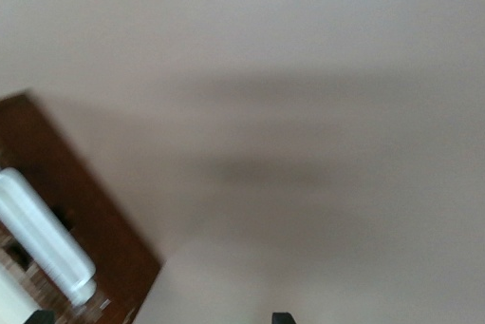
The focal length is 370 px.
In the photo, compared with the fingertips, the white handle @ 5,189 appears higher.
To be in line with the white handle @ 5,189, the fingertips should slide 20.2 cm to the left.
